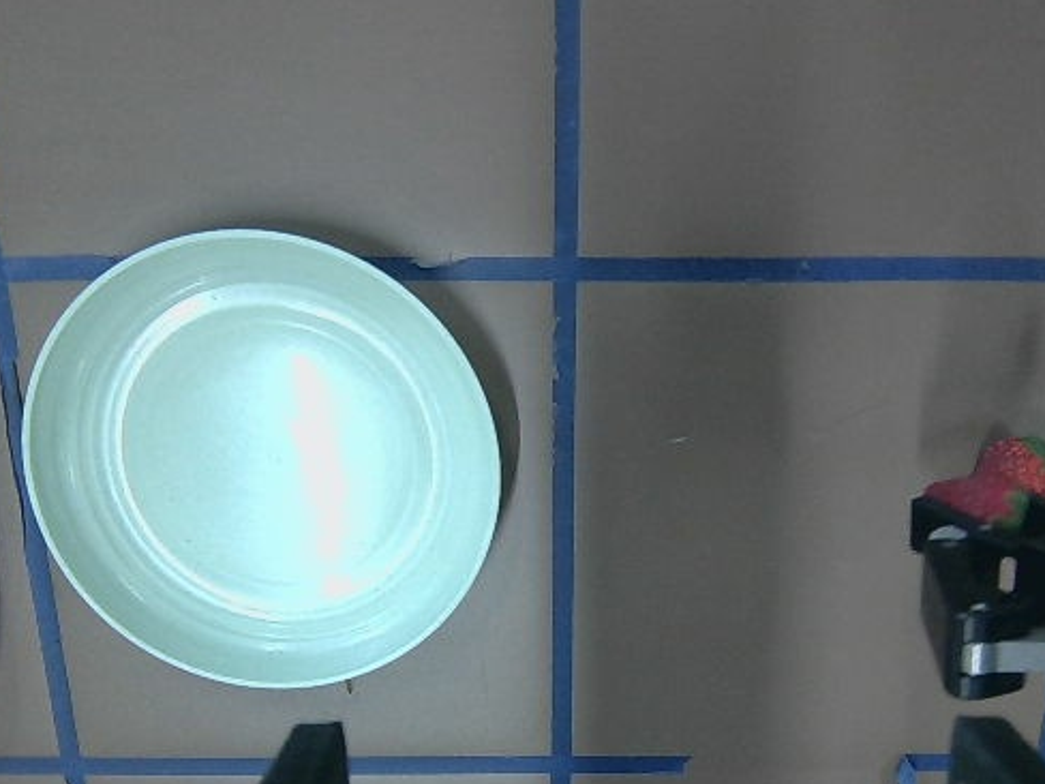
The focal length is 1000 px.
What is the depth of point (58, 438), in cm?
42.1
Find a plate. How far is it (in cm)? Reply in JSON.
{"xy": [264, 453], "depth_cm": 43.6}
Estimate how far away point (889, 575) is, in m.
0.46
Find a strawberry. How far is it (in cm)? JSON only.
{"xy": [1024, 461], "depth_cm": 42.0}
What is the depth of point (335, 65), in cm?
39.4
